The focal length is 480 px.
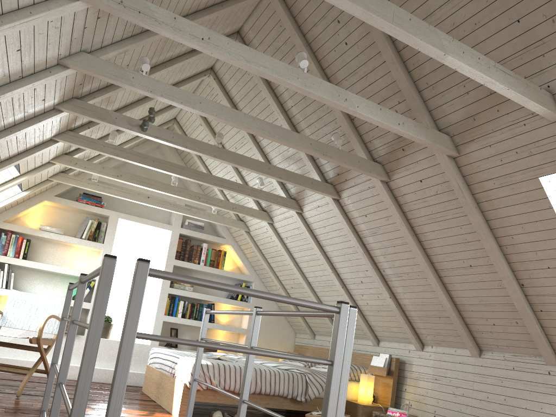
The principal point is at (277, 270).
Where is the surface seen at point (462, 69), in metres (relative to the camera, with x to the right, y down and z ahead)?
(0.76, -0.83, 1.96)

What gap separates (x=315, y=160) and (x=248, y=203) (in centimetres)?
143

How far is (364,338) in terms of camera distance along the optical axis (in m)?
4.88

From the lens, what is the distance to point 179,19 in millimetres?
2028

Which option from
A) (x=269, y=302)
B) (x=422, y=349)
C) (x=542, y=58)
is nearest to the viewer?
(x=542, y=58)

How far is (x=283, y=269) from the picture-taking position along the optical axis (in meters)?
5.35

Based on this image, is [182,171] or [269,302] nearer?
[182,171]

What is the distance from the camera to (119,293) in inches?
220

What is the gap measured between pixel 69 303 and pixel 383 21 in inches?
82.1

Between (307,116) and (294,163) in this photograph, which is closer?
(307,116)

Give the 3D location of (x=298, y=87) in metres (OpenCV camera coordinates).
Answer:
(0.10, -0.88, 2.28)

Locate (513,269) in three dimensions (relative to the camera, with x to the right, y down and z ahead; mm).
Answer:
(1446, -9, 2926)

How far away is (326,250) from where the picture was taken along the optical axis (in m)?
4.43

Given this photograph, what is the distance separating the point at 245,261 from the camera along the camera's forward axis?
19.5 feet

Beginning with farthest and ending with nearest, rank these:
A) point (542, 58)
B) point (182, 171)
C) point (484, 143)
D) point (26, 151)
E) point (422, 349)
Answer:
point (422, 349) > point (182, 171) > point (26, 151) > point (484, 143) > point (542, 58)

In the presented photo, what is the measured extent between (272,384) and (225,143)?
2.35 m

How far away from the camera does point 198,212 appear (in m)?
5.15

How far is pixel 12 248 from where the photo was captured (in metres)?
4.82

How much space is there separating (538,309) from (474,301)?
1.50 ft

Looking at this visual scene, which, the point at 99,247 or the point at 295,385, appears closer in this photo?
the point at 295,385

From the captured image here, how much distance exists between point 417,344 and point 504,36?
260cm

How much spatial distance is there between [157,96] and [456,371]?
295cm

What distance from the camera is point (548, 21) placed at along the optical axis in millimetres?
2021
